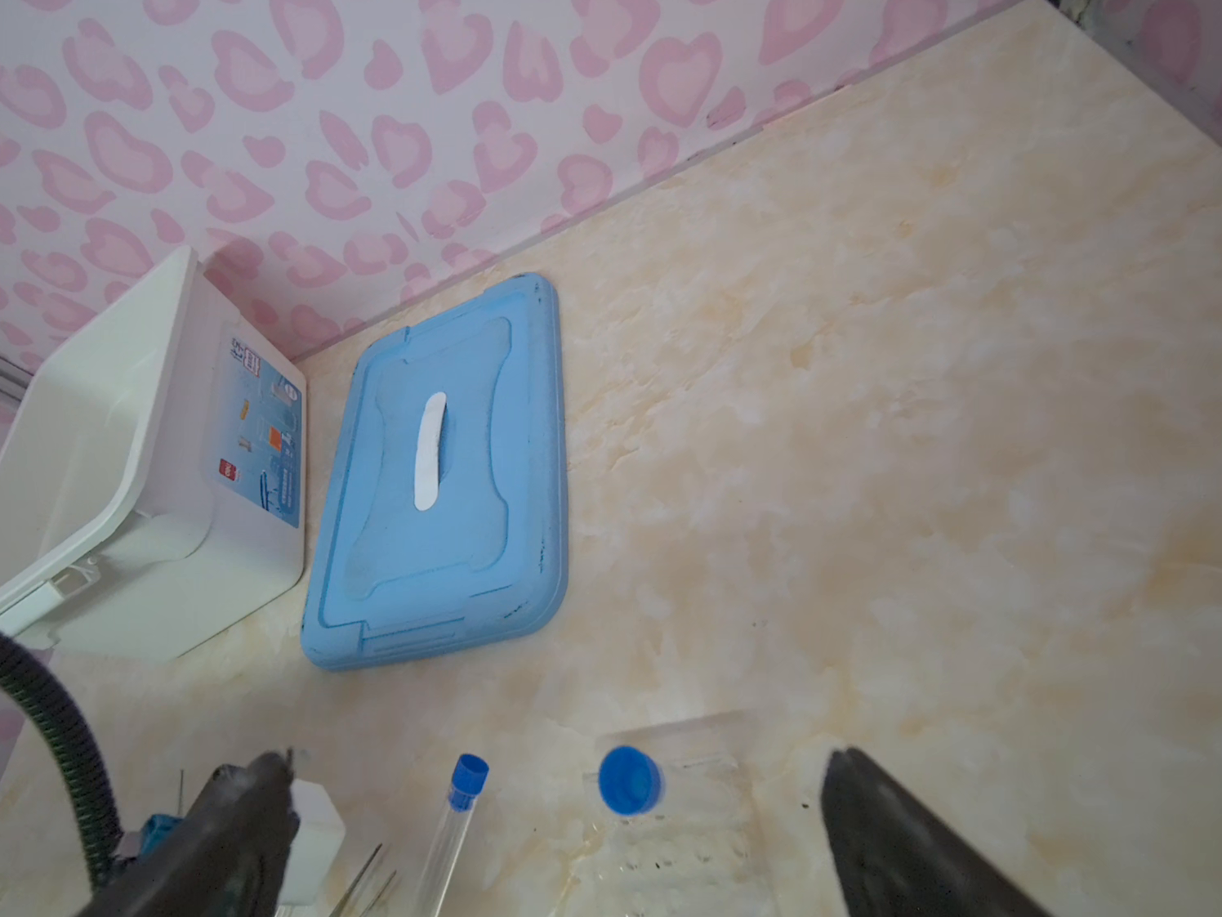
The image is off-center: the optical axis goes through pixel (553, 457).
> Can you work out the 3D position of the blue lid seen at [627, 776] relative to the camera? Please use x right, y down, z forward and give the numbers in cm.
(2.1, 8.1, 15.6)
